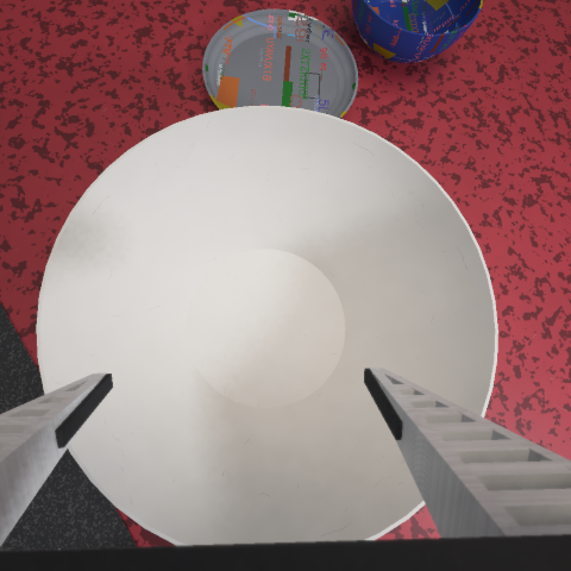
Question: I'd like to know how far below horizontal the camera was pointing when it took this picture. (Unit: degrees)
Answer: 74

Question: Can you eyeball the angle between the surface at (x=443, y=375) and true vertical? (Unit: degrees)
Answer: 28

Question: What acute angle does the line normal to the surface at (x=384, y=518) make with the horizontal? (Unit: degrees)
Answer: 19

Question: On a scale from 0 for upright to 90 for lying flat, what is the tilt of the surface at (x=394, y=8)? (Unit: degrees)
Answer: 90

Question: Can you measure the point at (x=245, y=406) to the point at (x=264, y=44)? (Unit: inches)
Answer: 12

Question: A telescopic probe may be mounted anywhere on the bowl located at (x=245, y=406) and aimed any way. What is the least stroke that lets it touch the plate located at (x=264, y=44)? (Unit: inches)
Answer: 3

